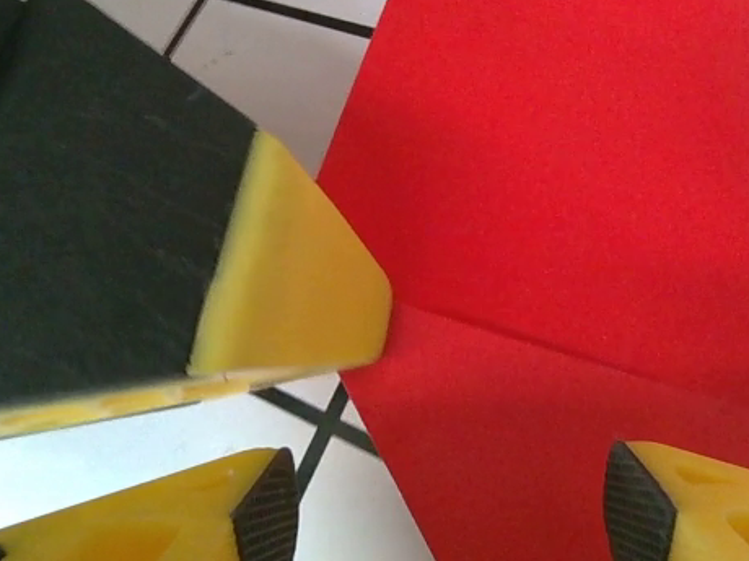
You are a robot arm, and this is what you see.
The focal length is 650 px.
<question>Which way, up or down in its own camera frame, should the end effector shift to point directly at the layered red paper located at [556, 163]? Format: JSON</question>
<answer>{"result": "up"}</answer>
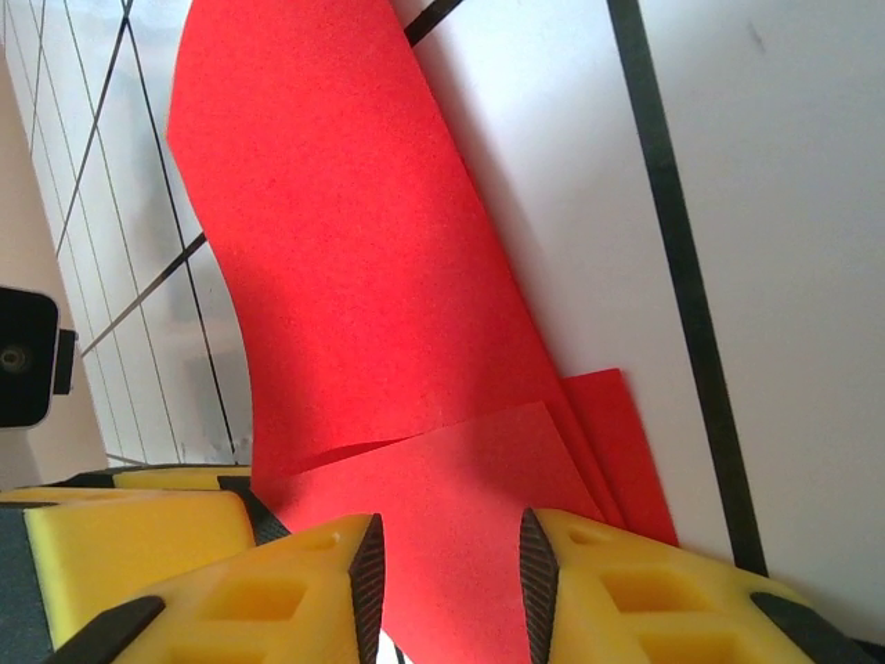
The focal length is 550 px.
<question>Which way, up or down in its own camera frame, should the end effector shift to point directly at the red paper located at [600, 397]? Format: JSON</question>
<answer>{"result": "up"}</answer>
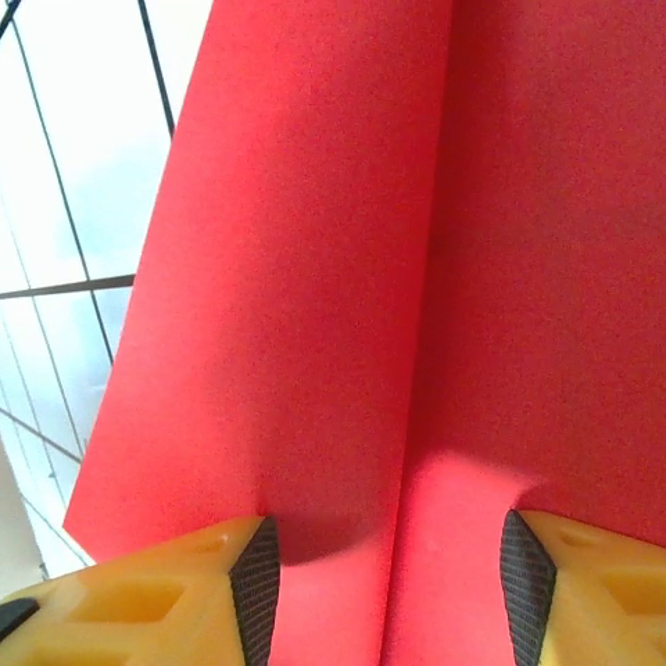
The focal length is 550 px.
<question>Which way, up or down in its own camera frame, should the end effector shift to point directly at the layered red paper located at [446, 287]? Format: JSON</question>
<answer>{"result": "up"}</answer>
